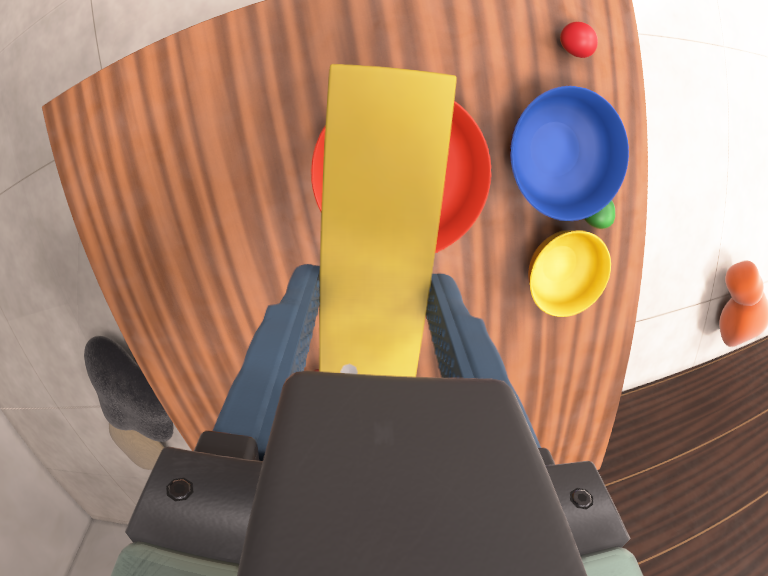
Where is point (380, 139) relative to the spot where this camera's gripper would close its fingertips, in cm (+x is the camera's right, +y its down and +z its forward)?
(0.3, -5.2, -3.7)

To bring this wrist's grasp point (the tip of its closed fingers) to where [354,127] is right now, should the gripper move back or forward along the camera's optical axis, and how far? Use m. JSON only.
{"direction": "back", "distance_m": 0.039}

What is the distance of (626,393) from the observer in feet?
5.428

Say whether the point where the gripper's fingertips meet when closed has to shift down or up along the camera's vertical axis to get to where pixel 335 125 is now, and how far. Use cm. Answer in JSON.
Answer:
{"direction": "up", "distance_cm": 5.7}

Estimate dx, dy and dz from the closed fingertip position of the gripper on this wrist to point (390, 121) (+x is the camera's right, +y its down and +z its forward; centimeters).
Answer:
(0.7, -5.8, -3.9)

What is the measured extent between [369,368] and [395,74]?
12.3cm

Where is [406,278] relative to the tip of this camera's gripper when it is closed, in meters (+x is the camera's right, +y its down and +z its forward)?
(0.013, -0.003, -0.013)

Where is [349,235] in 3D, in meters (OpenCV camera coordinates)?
(-0.013, -0.020, 0.147)

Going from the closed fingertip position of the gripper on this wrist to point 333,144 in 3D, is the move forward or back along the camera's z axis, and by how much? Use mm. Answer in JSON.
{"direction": "back", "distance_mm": 36}

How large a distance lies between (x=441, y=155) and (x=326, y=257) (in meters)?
0.059

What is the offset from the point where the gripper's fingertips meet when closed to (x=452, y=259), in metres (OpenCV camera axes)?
(0.089, -0.035, 0.309)

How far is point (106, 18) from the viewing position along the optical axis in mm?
889

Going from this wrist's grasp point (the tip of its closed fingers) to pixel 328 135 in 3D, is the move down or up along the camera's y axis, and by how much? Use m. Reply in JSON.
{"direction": "up", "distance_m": 0.054}

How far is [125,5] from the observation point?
34.65 inches

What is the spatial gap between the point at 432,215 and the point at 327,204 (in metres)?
0.040

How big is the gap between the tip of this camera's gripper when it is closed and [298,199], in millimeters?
304

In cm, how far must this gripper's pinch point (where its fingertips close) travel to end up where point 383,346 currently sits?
2.7

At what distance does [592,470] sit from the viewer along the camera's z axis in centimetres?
6.1

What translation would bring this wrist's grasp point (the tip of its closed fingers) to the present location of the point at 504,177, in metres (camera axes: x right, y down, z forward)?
(0.146, -0.130, 0.265)

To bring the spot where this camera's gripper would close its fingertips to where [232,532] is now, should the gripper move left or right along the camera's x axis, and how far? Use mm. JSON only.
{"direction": "left", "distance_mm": 18}
